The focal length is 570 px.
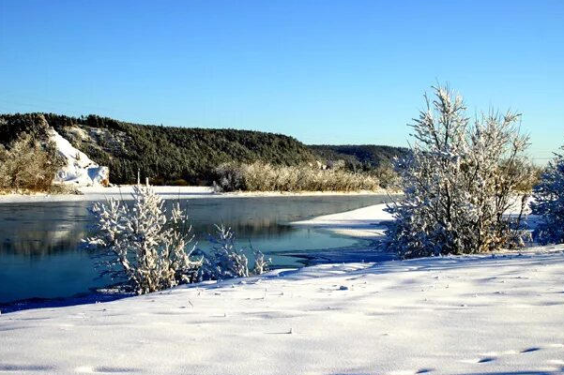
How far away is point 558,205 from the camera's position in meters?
15.2

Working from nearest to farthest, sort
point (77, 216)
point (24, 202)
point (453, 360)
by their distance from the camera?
point (453, 360)
point (77, 216)
point (24, 202)

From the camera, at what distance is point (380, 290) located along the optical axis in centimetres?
715

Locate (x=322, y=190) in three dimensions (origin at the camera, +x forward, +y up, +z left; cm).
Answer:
(7400, -43, -526)

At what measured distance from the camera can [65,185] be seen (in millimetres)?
51417

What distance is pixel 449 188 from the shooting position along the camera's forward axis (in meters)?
12.4

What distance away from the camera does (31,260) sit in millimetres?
14349

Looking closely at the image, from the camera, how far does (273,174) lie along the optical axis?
66793 mm

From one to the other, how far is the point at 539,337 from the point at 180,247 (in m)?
7.30

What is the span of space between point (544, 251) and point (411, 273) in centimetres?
360

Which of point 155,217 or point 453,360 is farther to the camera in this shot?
point 155,217

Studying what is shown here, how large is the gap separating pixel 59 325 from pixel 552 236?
1400cm

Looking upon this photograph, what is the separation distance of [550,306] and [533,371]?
238 cm

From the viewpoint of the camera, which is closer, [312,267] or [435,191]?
[312,267]

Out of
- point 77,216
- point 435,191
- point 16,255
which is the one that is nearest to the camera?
point 435,191

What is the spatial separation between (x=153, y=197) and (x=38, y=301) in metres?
2.70

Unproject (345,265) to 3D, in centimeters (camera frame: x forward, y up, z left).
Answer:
(1030, -142, -116)

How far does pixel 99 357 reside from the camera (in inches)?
160

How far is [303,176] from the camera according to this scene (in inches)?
2825

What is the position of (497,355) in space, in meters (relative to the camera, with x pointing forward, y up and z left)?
(4.03, -1.19, -1.52)

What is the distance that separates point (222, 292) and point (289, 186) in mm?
61231

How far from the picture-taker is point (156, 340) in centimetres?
457

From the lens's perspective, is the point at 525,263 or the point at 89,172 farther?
the point at 89,172
